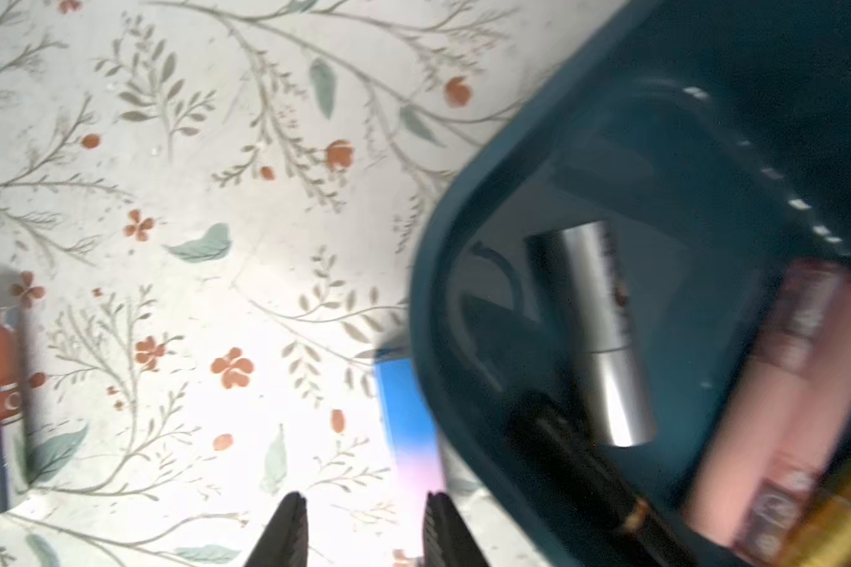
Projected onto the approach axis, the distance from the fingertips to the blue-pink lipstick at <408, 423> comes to 54 millimeters.
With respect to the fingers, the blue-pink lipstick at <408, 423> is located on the right.
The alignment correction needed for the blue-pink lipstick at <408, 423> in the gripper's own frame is 12 millimeters right and 26 millimeters down.
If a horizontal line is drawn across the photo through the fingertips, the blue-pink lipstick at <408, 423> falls above it.
